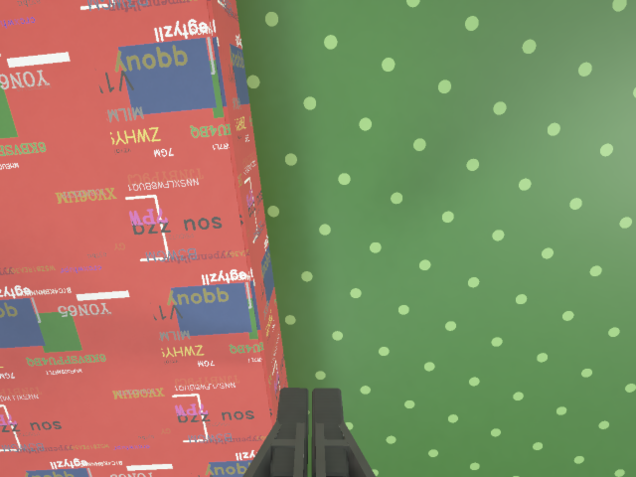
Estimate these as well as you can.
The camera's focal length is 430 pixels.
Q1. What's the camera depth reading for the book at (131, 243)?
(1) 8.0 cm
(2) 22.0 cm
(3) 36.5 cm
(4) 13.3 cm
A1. (4)

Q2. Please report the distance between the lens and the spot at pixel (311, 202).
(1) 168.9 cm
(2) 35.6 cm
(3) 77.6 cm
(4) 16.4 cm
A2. (4)

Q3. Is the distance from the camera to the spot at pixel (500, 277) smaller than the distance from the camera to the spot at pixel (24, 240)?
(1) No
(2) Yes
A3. (1)

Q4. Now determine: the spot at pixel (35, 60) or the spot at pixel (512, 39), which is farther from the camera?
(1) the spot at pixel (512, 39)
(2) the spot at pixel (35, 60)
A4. (1)

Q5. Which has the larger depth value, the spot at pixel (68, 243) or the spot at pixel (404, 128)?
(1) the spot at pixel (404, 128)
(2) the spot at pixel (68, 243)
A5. (1)

